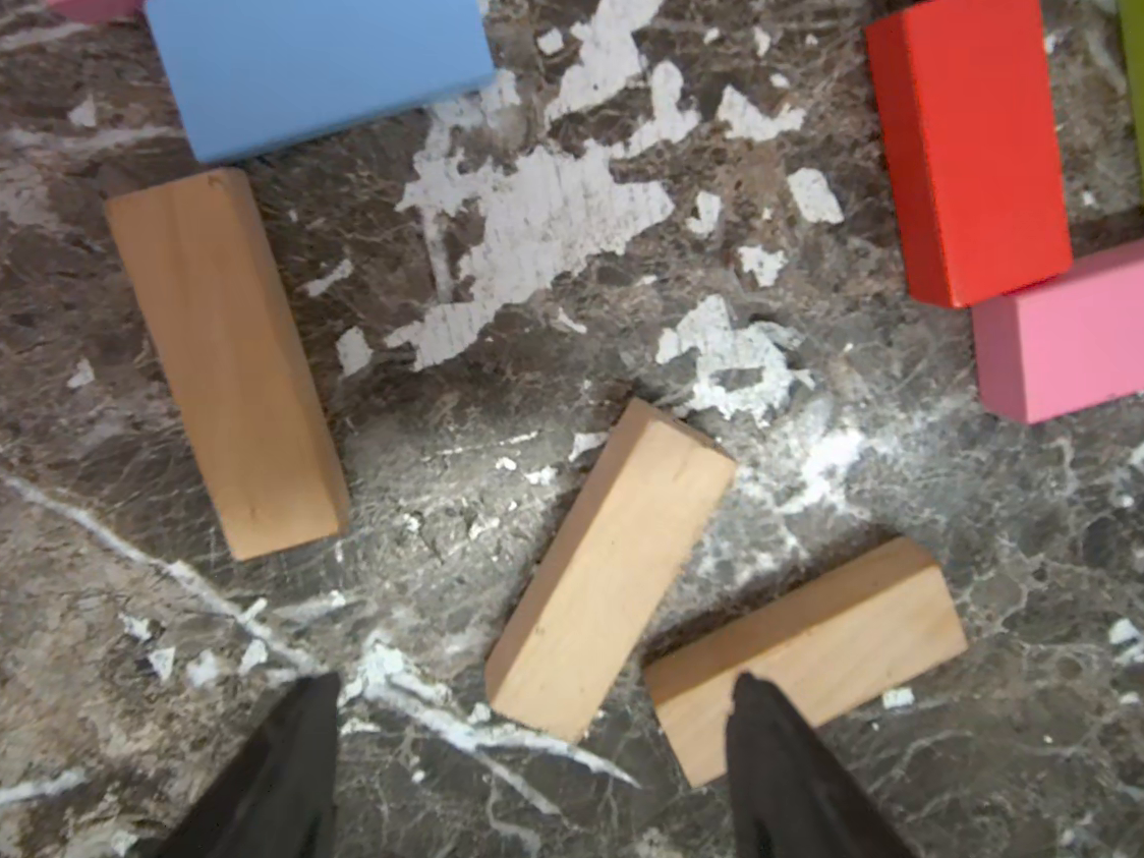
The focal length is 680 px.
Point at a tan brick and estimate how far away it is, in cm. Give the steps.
Pixel: (227, 365)
Endpoints: (172, 181), (293, 546)
Size in pixels = √((293 − 172)² + (546 − 181)²) = 385 px
Physical size ≈ 7.5 cm
Depth = focal length × physical size / size in pixels = 680 × 7.5 / 385 = 13.2 cm
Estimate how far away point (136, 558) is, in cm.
16.0
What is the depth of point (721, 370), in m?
0.16
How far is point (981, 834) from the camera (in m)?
0.20
